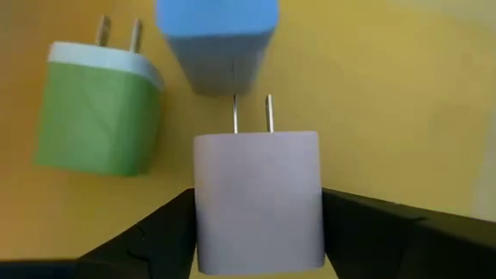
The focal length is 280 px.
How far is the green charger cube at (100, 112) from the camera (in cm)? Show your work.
Real size ≈ 3.8 cm
Edge pixels: (92, 173), (109, 48)
Size in the image = √((109 − 92)² + (173 − 48)²) = 126 px
Depth = focal length × real size / size in the image = 280 × 3.8 / 126 = 8.4 cm
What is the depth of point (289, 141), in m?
0.090
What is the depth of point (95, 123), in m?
0.085
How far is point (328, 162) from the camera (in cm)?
11.9
